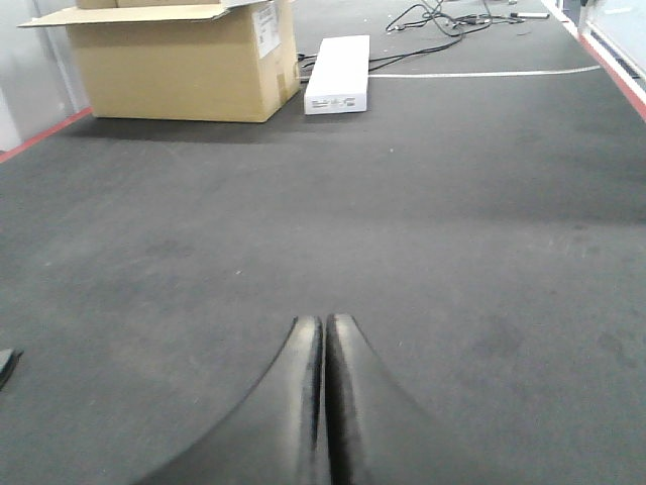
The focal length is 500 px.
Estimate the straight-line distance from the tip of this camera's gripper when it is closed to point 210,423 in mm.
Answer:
373

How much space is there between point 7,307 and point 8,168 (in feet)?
1.691

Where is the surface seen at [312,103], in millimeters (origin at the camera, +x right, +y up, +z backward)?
(-25, 275, -1109)

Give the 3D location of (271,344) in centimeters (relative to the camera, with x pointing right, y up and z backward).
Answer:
(-5.5, -12.3, -52.5)

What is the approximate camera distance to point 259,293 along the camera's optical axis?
599 mm

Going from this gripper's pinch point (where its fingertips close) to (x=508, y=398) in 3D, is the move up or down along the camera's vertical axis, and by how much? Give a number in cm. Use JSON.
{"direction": "down", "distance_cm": 12.0}

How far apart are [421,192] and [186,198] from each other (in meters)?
0.385

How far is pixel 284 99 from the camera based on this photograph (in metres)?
1.191

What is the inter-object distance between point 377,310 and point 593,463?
0.241m

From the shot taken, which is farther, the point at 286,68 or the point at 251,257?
the point at 286,68

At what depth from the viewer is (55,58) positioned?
1.253 m

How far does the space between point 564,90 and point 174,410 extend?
1038 mm

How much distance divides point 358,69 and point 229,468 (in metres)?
1.248

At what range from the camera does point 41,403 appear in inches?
19.15

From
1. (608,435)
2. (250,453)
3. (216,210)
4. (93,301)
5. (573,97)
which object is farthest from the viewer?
(573,97)

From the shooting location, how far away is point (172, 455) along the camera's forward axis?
0.426m

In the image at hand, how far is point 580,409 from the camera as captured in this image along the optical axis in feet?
1.398

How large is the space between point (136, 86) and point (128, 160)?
0.815 ft

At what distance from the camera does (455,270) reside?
0.603 metres

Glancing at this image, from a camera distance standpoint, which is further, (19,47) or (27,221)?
(19,47)

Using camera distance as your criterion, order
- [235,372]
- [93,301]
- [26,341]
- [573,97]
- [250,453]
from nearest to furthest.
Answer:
[250,453]
[235,372]
[26,341]
[93,301]
[573,97]

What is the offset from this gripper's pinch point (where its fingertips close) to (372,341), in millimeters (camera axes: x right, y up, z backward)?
(51, -87, -394)

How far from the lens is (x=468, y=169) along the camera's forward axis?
0.829 m

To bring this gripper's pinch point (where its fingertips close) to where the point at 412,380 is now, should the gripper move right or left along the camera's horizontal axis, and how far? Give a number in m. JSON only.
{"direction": "right", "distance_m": 0.083}

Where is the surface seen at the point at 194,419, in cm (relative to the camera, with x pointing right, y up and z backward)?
(-11.7, -17.4, -45.3)

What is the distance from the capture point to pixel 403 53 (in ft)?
4.955

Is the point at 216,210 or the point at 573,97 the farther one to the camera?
the point at 573,97
